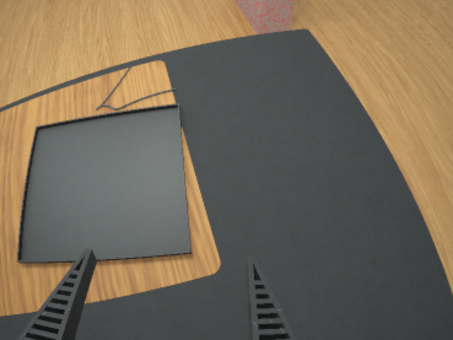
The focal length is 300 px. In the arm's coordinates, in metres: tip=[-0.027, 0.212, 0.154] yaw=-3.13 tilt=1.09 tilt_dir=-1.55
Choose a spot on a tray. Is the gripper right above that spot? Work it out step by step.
Tray: pixel (106, 188)
Going straight down, the gripper lands at: (198, 288)
Gap right in the picture ≈ -0.139 m
Gap up in the picture ≈ 0.135 m
Picture right, in the arm's axes = (cos(yaw), sin(yaw)) = (cos(-3.13), sin(-3.13)) = (-1.000, -0.012)
Picture up, in the arm's axes = (-sin(yaw), cos(yaw)) = (0.012, -1.000)
Move = gap right × picture right + gap up × picture up = -0.139 × (-1.000, -0.012) + 0.135 × (0.012, -1.000) = (0.141, -0.133) m
New position = tip + move = (-0.027, 0.212) + (0.141, -0.133) = (0.114, 0.079) m
Distance to move = √(0.141² + (-0.133)²) = 0.194 m
Lined up (within 0.02 m)? 0.194 ≥ 0.02, so no
